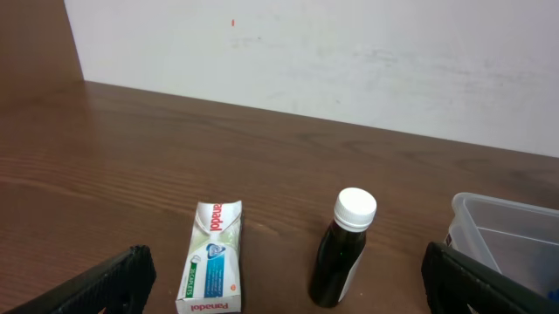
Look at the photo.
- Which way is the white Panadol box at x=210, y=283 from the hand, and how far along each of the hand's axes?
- Head 2.3 inches to the left, 4.9 inches down and 3.7 inches forward.
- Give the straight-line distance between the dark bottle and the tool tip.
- Estimated at 5.4 inches.
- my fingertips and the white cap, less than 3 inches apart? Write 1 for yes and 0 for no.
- 0
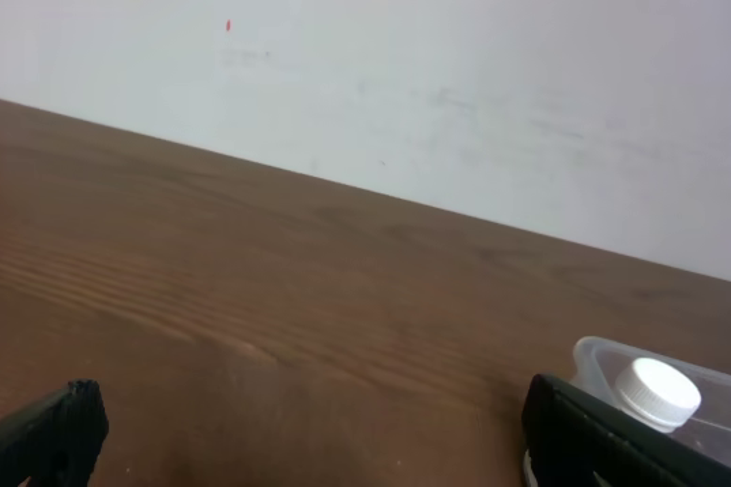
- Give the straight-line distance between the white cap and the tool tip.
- Estimated at 8.0 inches.
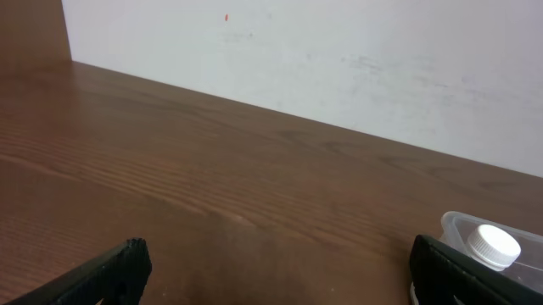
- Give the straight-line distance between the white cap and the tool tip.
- Estimated at 8.0 inches.
